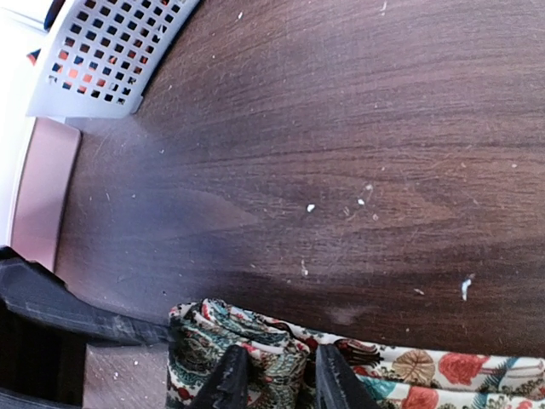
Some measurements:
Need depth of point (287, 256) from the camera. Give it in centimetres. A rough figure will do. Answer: 12 centimetres
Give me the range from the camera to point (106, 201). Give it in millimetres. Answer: 249 millimetres
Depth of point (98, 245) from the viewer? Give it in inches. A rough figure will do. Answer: 10 inches
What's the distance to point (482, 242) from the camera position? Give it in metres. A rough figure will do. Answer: 0.08 metres
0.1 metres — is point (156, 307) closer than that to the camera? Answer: no
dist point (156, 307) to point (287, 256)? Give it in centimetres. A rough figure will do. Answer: 11 centimetres
